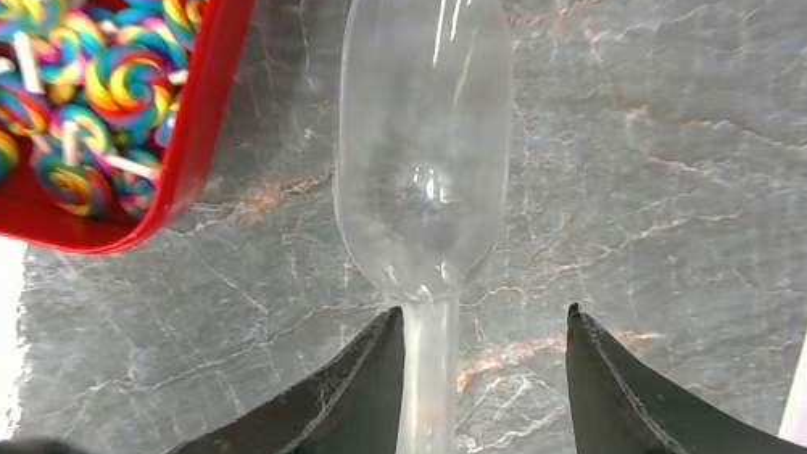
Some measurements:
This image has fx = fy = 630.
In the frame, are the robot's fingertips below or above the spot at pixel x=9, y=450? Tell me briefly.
The robot's fingertips appear above the spot at pixel x=9, y=450 in the frame.
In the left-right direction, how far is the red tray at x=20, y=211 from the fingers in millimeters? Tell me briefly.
That's 146 mm left.
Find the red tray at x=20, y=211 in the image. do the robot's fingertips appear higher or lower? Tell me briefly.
The robot's fingertips are lower in the image.
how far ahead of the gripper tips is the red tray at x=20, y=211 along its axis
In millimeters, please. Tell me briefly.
About 53 mm, forward only.
